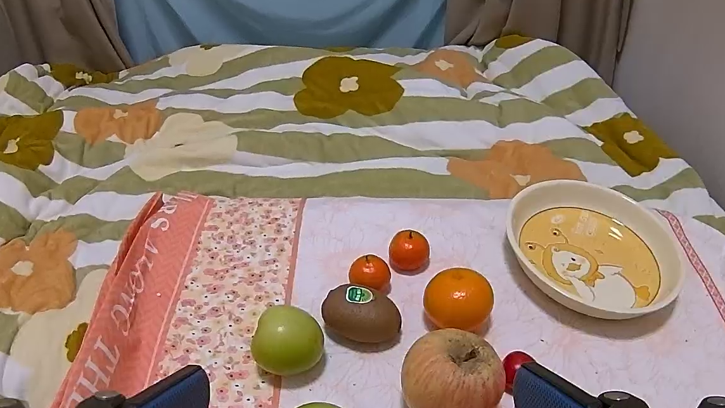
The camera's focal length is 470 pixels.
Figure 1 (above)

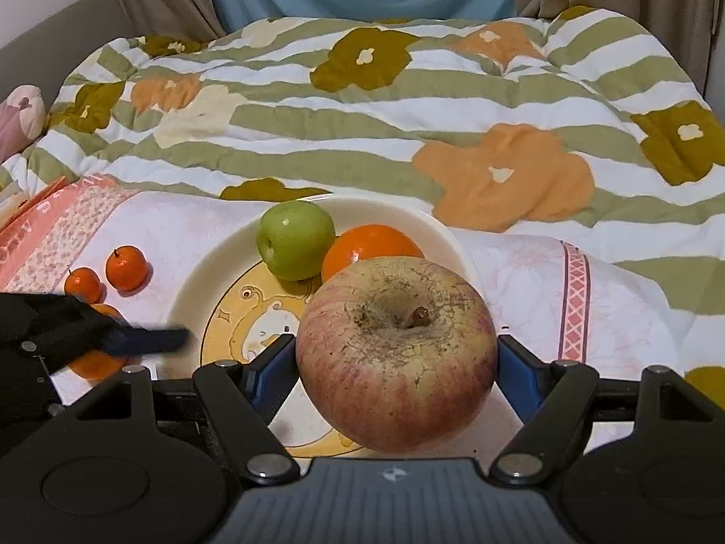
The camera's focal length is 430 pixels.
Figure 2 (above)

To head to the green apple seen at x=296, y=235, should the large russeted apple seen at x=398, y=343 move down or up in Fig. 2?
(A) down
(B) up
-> (B) up
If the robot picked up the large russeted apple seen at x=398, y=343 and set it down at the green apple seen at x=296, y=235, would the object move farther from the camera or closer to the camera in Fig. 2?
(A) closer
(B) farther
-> (B) farther
